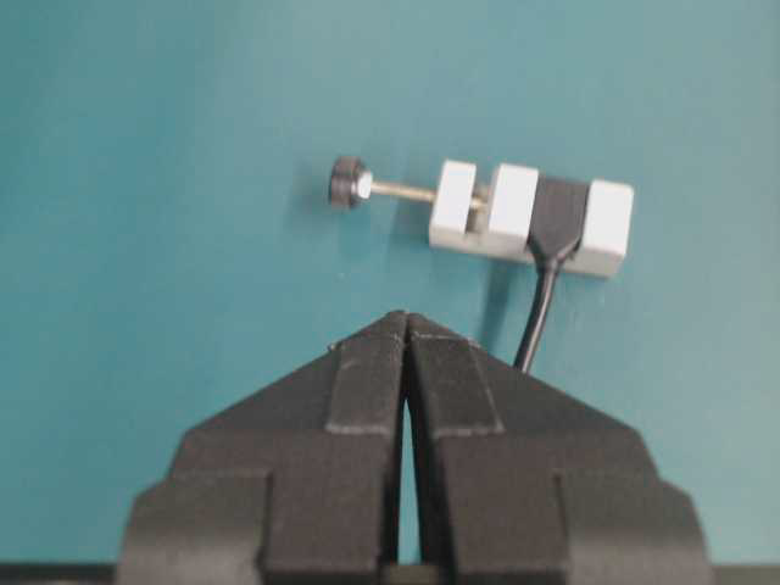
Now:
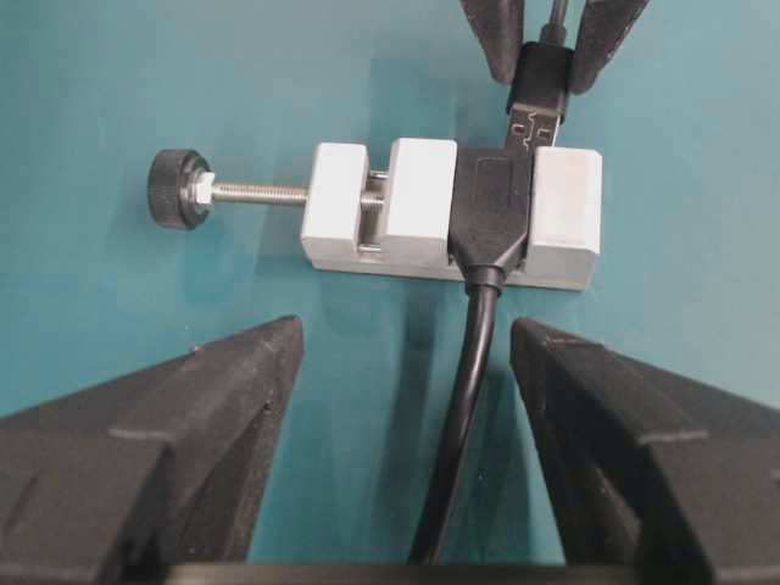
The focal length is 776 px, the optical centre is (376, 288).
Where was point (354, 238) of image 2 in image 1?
[462, 230]
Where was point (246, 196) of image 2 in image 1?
[392, 193]
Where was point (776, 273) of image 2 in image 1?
[742, 279]
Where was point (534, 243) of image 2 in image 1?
[583, 244]
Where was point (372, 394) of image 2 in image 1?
[464, 332]
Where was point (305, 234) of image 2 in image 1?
[432, 225]
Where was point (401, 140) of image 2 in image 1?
[501, 165]
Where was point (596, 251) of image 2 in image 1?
[623, 253]
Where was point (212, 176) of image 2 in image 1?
[371, 176]
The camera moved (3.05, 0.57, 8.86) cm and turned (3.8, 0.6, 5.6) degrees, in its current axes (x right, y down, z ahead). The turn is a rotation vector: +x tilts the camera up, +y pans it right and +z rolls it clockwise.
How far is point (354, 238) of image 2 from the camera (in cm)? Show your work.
Match in image 1: (462, 230)
Lens distortion: small
Corrected for the turn = (462, 230) rotated by (-3.8, -0.6, -5.6) degrees = (450, 274)
Shift in x = 450 - 354 = 96 px
Pixels from centre = 450 - 376 = 74 px
Depth = (focal length × move right - pixels from centre × move ahead) / shift = (776 × 3.05 - 74 × 8.86) / 96 = (2366.8 - 655.64) / 96 = 1711.16 / 96 = 17.8 cm
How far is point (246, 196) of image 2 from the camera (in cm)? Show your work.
Match in image 1: (392, 193)
Lens distortion: small
Corrected for the turn = (392, 193) rotated by (-3.8, -0.6, -5.6) degrees = (377, 244)
Shift in x = 377 - 246 = 131 px
Pixels from centre = 377 - 376 = 1 px
Depth = (focal length × move right - pixels from centre × move ahead) / shift = (776 × 3.05 - 1 × 8.86) / 131 = (2366.8 - 8.86) / 131 = 2357.94 / 131 = 18.0 cm
